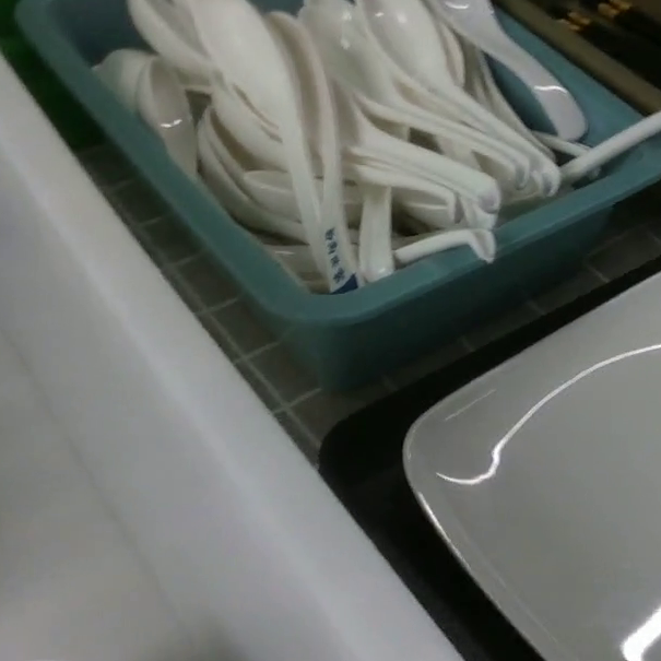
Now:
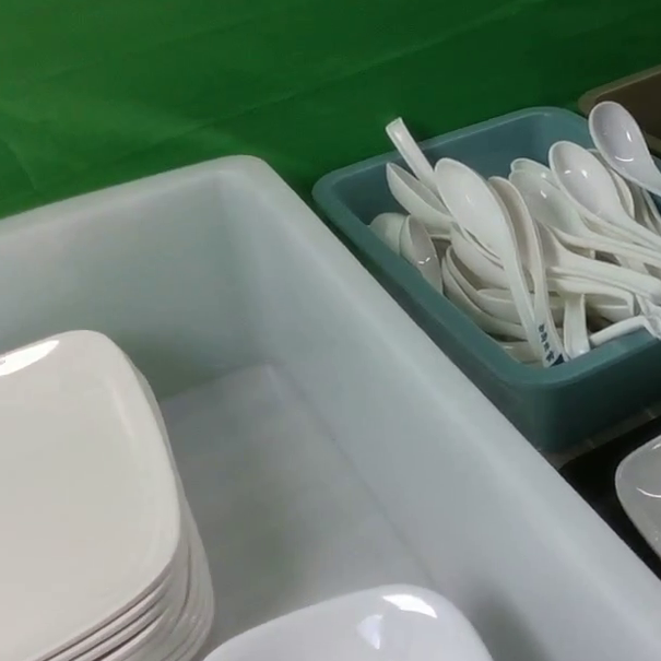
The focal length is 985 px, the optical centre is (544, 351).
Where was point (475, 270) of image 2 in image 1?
[244, 142]
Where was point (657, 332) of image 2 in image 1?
[485, 253]
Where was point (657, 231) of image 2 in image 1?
[490, 106]
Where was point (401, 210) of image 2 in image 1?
[145, 47]
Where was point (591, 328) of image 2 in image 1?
[398, 234]
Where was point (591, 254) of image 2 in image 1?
[404, 132]
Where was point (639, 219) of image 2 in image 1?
[469, 88]
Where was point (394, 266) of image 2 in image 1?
[124, 130]
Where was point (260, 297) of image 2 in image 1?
out of view
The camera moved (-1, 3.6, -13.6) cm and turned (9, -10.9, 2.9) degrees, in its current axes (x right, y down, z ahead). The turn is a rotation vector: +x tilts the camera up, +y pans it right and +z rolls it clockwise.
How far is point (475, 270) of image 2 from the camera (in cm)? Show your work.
Match in image 1: (244, 142)
Lens distortion: small
Corrected for the turn = (244, 142) rotated by (-9, 10.9, -2.9) degrees = (438, 315)
Parallax in y = 315 - 270 = 45 px
Pixels from centre = 315 - 351 = -36 px
Depth = (focal length × move down - pixels from centre × move ahead) / parallax = (985 × 3.6 - (-36) × (-13.6)) / 45 = (3546 - 489.6) / 45 = 3056.4 / 45 = 67.9 cm
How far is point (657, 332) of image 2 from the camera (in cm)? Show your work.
Match in image 1: (485, 253)
Lens distortion: small
Corrected for the turn = (485, 253) rotated by (-9, 10.9, -2.9) degrees = (672, 407)
Parallax in y = 407 - 332 = 75 px
Pixels from centre = 407 - 351 = 56 px
Depth = (focal length × move down - pixels from centre × move ahead) / parallax = (985 × 3.6 - 56 × (-13.6)) / 75 = (3546 - (-761.6)) / 75 = 4307.6 / 75 = 57.4 cm
